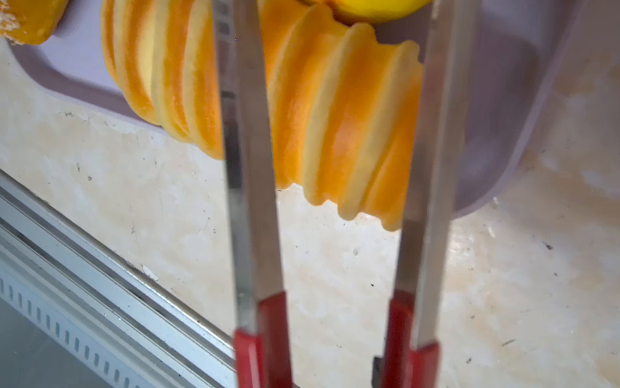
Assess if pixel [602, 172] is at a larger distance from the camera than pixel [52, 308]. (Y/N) N
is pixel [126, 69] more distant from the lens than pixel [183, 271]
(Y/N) N
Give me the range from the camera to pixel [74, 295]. Roughly 29.0 cm from the viewpoint.
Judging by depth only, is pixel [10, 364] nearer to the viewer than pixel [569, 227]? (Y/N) N
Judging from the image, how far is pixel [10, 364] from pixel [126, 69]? They're about 40.1 cm apart.
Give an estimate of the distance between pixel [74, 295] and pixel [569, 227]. Just about 33.6 cm.
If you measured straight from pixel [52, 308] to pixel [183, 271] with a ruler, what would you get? 16.0 cm or so.
